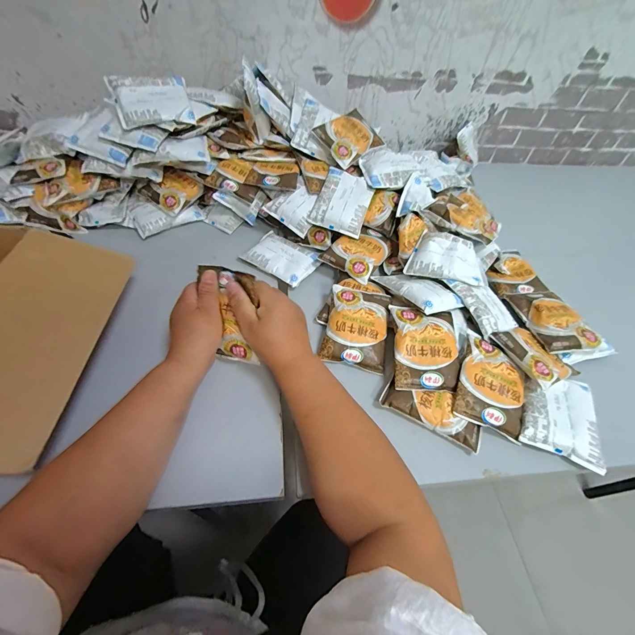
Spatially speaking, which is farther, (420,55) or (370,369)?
(420,55)

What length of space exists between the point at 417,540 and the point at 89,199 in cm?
74.8

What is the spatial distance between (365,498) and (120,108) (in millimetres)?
671

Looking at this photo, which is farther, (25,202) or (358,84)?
(358,84)

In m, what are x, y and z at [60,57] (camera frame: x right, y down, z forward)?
(-0.531, -0.538, 0.649)

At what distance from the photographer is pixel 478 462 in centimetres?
38.3

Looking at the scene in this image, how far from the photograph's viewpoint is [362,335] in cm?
46.0

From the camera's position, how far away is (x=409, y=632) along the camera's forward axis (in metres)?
0.198

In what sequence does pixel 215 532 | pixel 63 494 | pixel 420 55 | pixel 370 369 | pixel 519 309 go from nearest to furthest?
pixel 63 494
pixel 370 369
pixel 519 309
pixel 420 55
pixel 215 532

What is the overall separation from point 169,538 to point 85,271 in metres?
0.826

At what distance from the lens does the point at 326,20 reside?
0.633 m

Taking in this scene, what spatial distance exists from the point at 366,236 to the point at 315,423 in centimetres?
36.4

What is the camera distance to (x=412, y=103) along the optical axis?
0.768m

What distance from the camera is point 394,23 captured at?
64.9 cm

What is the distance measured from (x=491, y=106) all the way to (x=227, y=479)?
991mm

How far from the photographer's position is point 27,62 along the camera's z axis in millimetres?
652

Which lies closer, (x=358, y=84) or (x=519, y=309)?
(x=519, y=309)

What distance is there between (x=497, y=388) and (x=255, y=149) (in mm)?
598

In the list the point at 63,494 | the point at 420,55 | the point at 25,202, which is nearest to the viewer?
the point at 63,494

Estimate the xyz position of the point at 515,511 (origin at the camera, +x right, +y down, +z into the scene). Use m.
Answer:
(0.774, 0.756, 1.225)

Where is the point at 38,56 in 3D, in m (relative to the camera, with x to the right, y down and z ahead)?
(-0.571, -0.534, 0.642)

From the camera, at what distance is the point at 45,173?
0.568 m

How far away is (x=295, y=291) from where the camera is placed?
1.772ft
